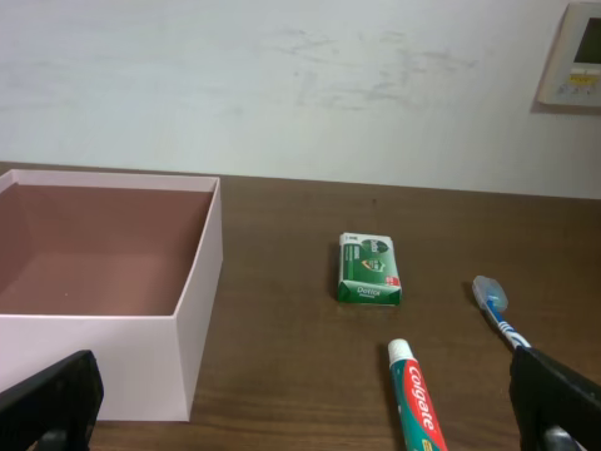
Input: What's the approach-axis offset to the toothpaste at 417,414 from the fingertips?
Output: Approximately 4 inches
Input: Determine whether the toothpaste at 417,414 is positioned to the right of the gripper in the frame.
Output: Yep
Input: Which way, up or down in the wrist camera picture, should the jaws move so they point straight at the toothpaste at 417,414?
Output: Down
